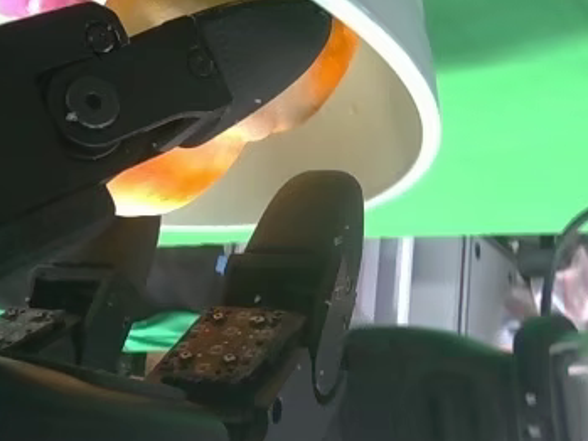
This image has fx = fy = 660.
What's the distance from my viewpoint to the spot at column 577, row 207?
495 mm.

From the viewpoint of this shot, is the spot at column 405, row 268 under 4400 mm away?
Yes.

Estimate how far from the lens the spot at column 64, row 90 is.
78 mm.

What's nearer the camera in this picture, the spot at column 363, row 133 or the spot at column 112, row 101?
The spot at column 112, row 101.

